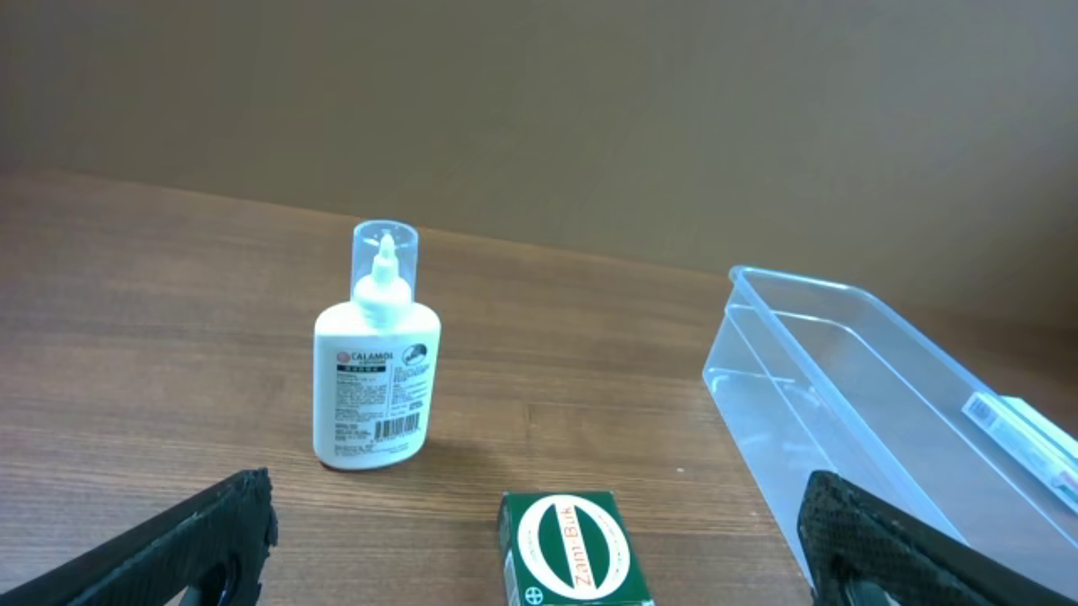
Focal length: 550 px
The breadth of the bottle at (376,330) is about 0.060 m.
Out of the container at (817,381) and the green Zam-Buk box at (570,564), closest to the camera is the green Zam-Buk box.
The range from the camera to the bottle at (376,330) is 0.262 m.
